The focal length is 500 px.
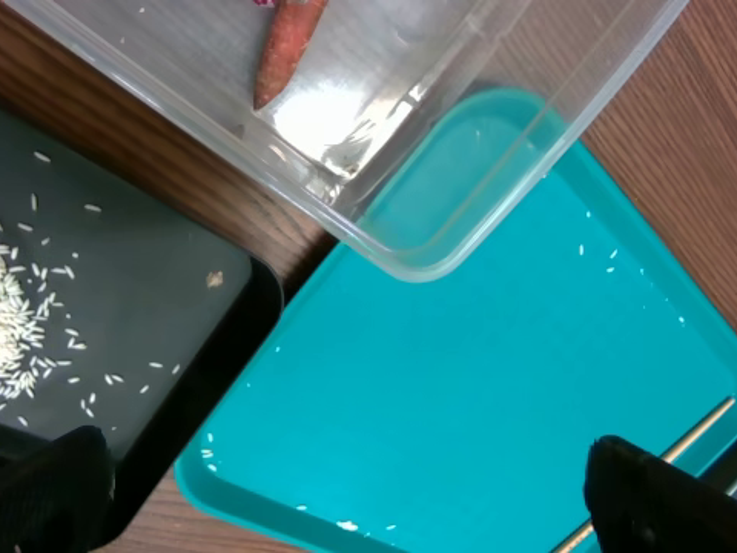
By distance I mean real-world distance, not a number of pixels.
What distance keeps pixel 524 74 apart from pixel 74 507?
0.272 meters

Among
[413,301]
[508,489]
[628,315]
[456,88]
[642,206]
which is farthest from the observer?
[508,489]

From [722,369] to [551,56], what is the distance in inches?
12.42

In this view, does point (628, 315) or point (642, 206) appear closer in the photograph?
point (642, 206)

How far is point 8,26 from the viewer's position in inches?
7.52

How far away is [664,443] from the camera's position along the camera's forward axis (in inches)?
17.19

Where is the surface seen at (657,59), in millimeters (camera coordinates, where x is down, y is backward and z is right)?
(-125, -292, 167)

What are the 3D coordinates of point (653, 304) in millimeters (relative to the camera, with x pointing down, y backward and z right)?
(20, -365, 205)

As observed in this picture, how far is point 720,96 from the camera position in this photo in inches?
12.44

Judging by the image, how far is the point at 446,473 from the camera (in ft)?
1.202

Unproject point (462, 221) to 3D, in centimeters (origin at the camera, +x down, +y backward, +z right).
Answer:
(-1.9, -17.4, 3.3)

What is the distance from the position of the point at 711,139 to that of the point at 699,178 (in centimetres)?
2.6

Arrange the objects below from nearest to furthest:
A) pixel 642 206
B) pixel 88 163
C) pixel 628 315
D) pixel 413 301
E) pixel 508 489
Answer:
pixel 88 163
pixel 413 301
pixel 642 206
pixel 628 315
pixel 508 489

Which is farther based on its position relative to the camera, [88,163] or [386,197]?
[386,197]

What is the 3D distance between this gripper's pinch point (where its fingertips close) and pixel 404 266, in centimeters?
8.5

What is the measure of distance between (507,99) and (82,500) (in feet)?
0.798

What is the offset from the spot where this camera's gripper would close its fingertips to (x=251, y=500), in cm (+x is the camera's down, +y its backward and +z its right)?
(10.8, -21.9, -7.1)

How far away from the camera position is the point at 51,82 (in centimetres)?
20.3

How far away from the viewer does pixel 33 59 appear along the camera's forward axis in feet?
0.648

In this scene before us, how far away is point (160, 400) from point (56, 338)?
63 millimetres

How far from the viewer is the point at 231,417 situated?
29.0 cm

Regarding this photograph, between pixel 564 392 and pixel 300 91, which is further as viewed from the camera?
pixel 564 392

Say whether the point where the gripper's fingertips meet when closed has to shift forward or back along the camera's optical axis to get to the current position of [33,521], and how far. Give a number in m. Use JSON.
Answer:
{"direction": "back", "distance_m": 0.024}

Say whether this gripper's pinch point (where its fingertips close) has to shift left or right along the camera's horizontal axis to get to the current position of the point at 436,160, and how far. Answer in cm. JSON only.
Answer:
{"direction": "right", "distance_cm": 4.1}

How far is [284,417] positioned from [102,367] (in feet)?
0.352

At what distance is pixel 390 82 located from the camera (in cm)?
24.4

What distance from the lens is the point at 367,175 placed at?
0.254 m
